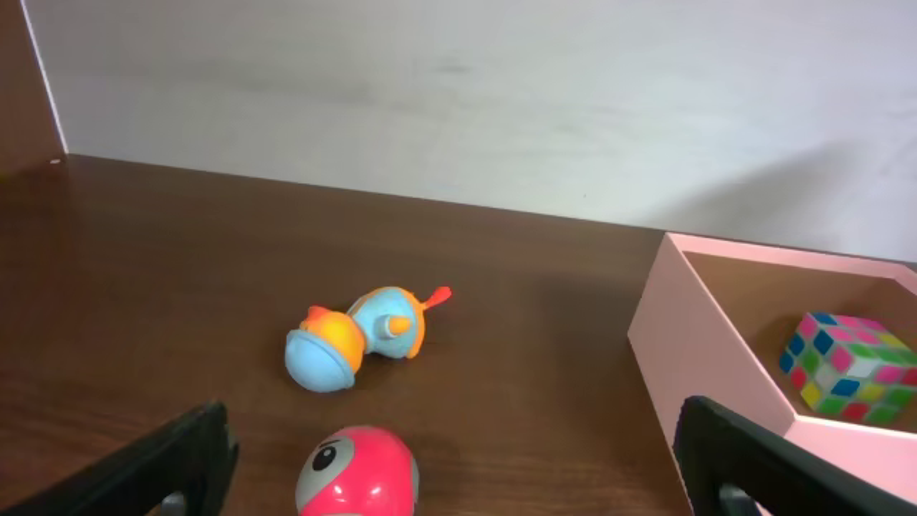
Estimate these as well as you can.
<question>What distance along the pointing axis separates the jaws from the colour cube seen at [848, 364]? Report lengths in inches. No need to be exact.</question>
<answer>7 inches</answer>
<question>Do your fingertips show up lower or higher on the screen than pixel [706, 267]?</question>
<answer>Lower</answer>
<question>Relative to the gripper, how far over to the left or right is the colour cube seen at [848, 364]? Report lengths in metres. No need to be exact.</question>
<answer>Right by 0.27 metres</answer>
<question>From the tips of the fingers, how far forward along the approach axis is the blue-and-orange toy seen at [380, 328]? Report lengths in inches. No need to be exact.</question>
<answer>8 inches</answer>
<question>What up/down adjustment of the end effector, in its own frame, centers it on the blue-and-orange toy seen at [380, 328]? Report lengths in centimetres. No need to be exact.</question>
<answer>Down by 12 centimetres</answer>
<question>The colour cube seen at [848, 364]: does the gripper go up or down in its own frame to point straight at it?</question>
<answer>Down</answer>
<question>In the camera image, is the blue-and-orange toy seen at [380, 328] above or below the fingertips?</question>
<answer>Above</answer>
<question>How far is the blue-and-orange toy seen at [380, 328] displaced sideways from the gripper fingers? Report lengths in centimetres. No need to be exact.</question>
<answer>Left by 6 centimetres</answer>
